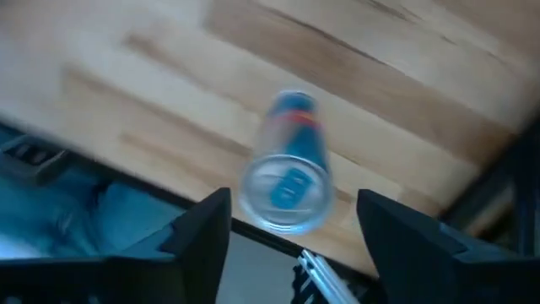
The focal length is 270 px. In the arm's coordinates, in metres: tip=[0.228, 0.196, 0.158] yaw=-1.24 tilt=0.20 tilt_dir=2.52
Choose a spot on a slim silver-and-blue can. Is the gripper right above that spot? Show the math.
Slim silver-and-blue can: at (287, 165)
Where the gripper would land: (307, 149)
Offset right in the image ≈ -0.010 m
Offset up in the image ≈ -0.006 m
Image right, in the arm's axes = (cos(yaw), sin(yaw)) = (cos(-1.24), sin(-1.24)) = (0.325, -0.946)
Image up, in the arm's axes = (-sin(yaw), cos(yaw)) = (0.946, 0.325)
Move = offset right * image right + offset up * image up = -0.010 * (0.325, -0.946) + (-0.006) * (0.946, 0.325) = (-0.009, 0.008) m
Target = tip + move = (0.228, 0.196) + (-0.009, 0.008) = (0.219, 0.204) m
Distance to move = sqrt((-0.009)^2 + 0.008^2) = 0.012 m
Lined up (within 0.02 m)? 0.012 < 0.02, so yes
